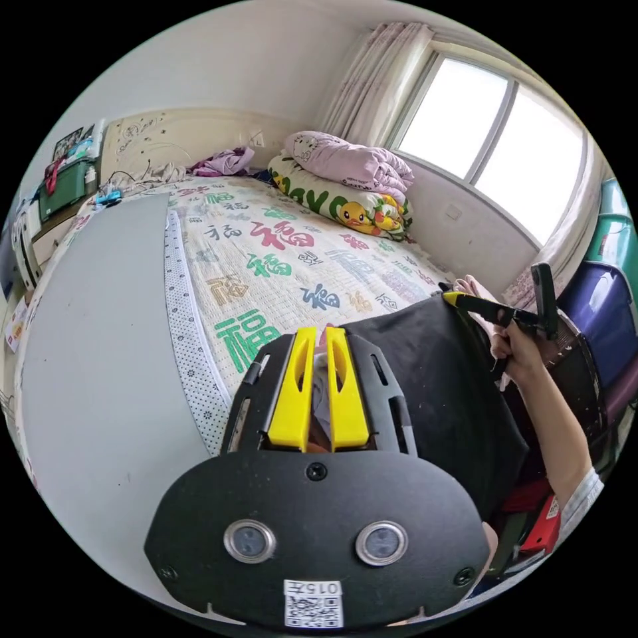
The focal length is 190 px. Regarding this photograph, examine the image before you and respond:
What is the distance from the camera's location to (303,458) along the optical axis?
0.159 feet

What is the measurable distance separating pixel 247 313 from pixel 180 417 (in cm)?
19.7

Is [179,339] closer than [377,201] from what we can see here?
Yes

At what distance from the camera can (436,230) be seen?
3.213 feet

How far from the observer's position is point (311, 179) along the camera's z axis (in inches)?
32.84

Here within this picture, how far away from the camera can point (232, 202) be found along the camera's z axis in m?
0.645

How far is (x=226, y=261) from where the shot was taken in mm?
362

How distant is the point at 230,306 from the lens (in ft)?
1.001

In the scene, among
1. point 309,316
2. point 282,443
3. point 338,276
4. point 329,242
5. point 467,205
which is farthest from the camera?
point 467,205

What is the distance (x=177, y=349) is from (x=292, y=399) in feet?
0.750

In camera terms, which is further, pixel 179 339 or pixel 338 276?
pixel 338 276

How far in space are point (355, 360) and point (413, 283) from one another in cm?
64.5

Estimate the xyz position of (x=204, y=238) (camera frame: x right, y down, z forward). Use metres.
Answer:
(-0.309, -0.225, 0.401)

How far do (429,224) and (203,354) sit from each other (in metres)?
1.349

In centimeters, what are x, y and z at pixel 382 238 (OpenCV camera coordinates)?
(31.9, -45.4, 90.2)

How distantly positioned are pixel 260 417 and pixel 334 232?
75.2 centimetres

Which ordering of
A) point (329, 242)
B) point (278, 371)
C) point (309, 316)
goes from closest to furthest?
point (278, 371) < point (309, 316) < point (329, 242)

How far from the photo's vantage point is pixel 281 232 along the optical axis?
0.540m

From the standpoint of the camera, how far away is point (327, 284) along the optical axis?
43.0 cm

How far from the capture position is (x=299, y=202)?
2.889ft

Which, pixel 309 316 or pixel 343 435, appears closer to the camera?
pixel 343 435

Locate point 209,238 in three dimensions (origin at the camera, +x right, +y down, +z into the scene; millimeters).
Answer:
(-293, -222, 404)

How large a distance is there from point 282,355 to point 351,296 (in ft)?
1.176
